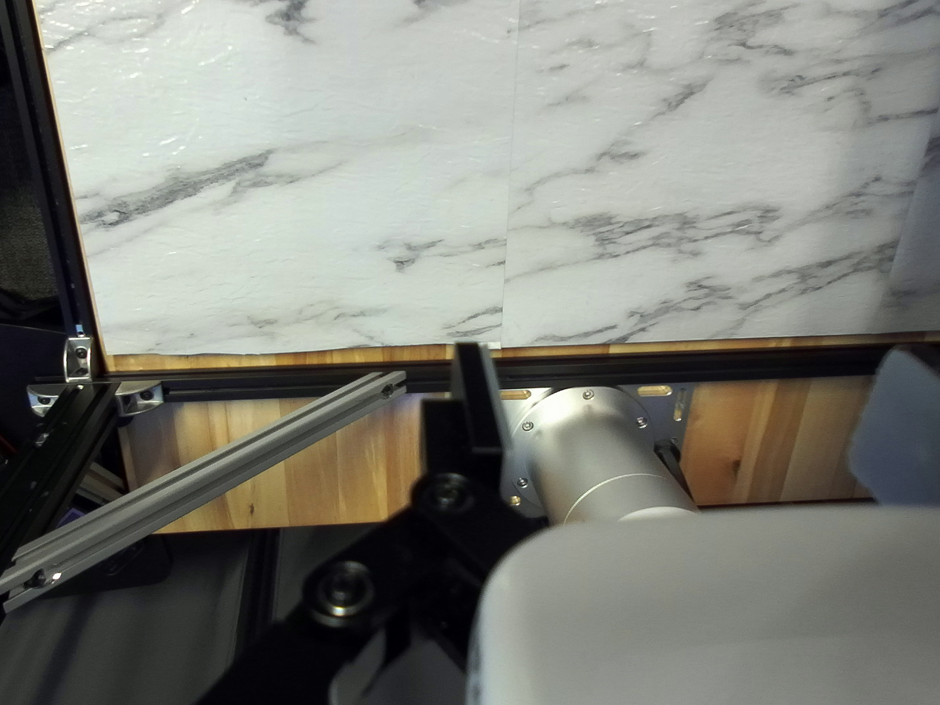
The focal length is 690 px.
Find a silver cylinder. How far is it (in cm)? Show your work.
Location: (585, 456)
Endpoints: (539, 499), (648, 439)
Size in the image = √((648 - 539)² + (499 - 439)²) = 124 px
Physical size ≈ 9.2 cm
Distance = focal length · physical size / size in the image = 690 · 9.2 / 124 = 51.2 cm
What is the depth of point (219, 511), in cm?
60.5
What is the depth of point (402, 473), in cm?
60.1
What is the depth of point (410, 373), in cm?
55.0
